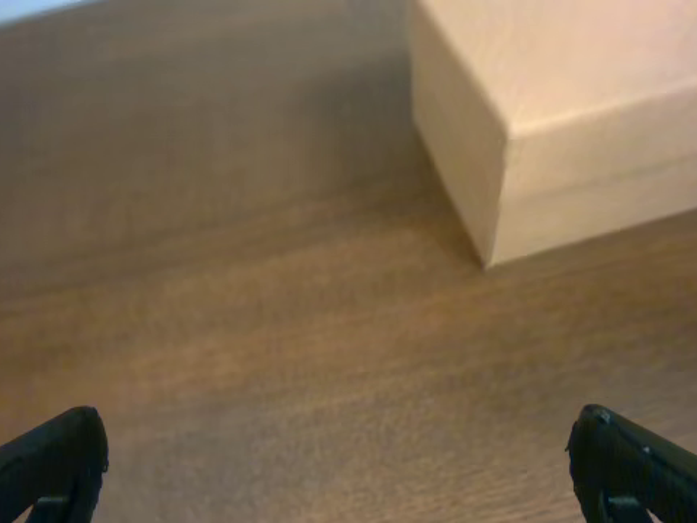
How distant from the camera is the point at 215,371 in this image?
256mm

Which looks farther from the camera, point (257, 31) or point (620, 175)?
point (257, 31)

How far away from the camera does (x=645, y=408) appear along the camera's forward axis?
21.3cm

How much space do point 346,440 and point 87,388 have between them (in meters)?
0.15

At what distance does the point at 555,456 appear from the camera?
0.21 meters

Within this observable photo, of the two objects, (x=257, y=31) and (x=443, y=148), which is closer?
(x=443, y=148)

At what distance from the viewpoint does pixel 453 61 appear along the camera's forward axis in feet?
0.71

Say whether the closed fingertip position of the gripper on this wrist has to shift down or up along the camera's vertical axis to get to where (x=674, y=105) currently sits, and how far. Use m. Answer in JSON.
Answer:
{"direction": "up", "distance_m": 0.094}

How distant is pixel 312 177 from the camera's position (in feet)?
1.06

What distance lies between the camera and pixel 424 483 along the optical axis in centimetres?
21.1

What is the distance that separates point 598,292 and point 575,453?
0.18 meters

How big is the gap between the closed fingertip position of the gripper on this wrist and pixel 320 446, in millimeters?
143

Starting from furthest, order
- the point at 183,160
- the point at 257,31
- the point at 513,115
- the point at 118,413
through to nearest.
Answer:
the point at 257,31, the point at 183,160, the point at 118,413, the point at 513,115

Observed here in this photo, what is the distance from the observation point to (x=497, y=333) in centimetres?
24.4

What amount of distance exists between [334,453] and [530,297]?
0.425 ft

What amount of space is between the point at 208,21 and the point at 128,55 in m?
0.09

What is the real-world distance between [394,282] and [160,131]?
0.24m

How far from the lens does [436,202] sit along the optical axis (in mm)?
296

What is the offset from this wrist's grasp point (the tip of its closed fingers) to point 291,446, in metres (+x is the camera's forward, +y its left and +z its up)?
(0.133, 0.026, -0.056)

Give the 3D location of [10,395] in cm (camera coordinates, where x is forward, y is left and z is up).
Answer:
(26.7, 19.5, -7.8)

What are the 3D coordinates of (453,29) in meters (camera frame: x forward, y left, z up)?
(0.219, -0.049, 0.108)

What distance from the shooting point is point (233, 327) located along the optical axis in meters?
0.27

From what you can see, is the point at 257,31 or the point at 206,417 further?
the point at 257,31

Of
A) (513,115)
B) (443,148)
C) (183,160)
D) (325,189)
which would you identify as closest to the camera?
(513,115)

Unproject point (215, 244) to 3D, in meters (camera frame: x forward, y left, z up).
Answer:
(0.305, 0.086, 0.011)

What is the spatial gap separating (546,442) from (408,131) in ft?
0.71

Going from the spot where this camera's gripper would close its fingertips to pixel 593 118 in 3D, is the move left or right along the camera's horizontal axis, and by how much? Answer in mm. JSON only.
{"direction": "right", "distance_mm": 95}
